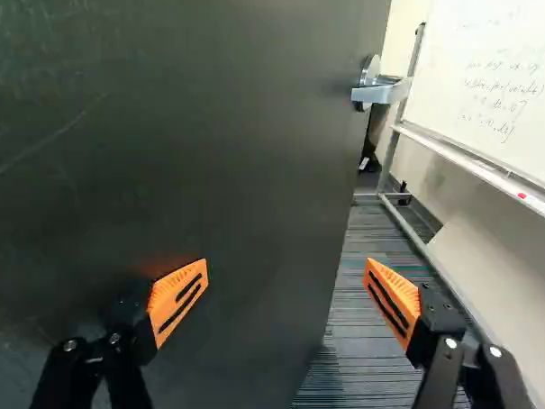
more distant: the point at (x=355, y=277) or the point at (x=403, y=59) = point at (x=403, y=59)
the point at (x=490, y=85) camera range (cm) = 84.5
lens-to-point at (x=349, y=390) distance (cm) = 75.9
range to the point at (x=505, y=222) (cm) = 89.2
distance camera to the point at (x=44, y=377) (cm) = 8.4
measured depth of the point at (x=409, y=206) (cm) = 183.9
the point at (x=349, y=390) / the point at (x=44, y=377) distance (cm) = 100.8
